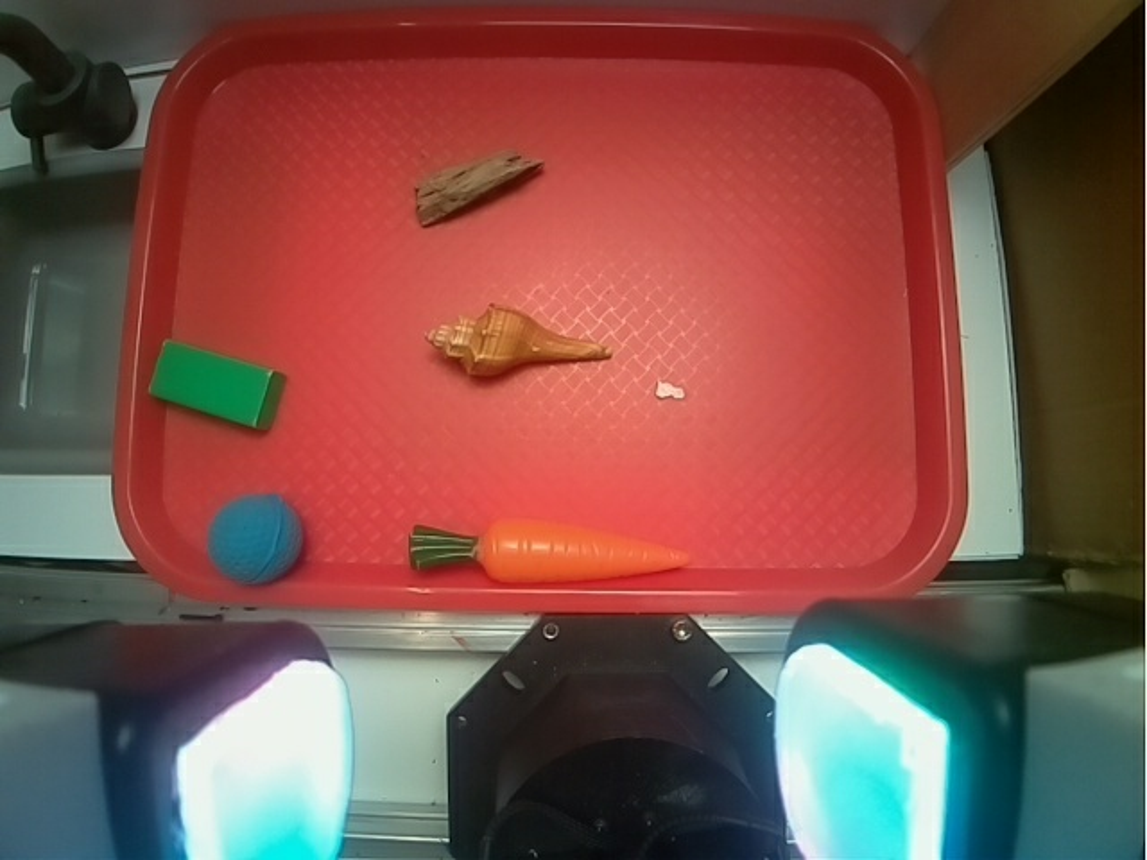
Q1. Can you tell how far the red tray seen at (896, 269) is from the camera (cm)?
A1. 29.7

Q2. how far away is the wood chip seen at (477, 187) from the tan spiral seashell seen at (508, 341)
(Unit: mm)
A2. 83

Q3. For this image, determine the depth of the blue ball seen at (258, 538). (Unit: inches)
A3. 10.0

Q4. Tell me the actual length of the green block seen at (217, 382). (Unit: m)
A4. 0.063

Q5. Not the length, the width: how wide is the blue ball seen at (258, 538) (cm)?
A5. 4.1

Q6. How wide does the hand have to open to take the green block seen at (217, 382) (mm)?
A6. 28

